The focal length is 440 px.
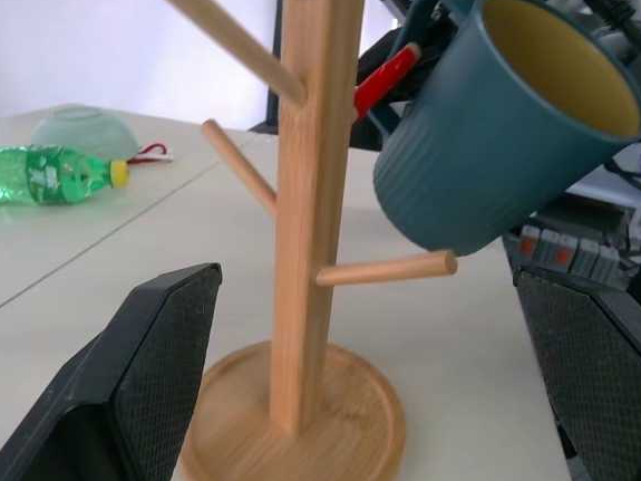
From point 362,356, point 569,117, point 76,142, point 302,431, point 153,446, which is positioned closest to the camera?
point 153,446

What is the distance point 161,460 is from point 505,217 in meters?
0.172

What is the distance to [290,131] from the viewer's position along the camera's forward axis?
167 millimetres

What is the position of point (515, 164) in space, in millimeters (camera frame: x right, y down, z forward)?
(77, -30, 170)

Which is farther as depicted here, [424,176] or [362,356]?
[362,356]

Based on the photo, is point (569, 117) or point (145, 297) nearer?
point (145, 297)

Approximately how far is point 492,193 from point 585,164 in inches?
1.42

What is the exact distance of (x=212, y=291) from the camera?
0.101 m

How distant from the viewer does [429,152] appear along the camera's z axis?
0.190 metres

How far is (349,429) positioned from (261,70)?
0.202 metres

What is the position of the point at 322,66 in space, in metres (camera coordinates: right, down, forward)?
(0.001, -0.061, 0.154)

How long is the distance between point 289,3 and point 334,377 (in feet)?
0.722

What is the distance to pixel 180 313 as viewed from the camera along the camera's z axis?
3.13 inches

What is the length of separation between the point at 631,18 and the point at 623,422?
0.286 meters

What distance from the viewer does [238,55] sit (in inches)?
5.22

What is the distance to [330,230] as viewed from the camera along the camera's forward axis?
7.55 inches

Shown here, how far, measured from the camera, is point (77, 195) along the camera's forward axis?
18.79 inches

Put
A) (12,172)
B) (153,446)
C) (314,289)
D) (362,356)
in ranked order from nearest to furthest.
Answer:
(153,446) < (314,289) < (362,356) < (12,172)

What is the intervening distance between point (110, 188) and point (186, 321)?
52.4 centimetres

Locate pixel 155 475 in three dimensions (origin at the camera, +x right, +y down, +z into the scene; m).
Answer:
(-0.026, 0.037, 0.069)

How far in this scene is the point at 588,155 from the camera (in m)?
0.159

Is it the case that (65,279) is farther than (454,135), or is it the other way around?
(65,279)

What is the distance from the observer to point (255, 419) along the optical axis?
24.8cm
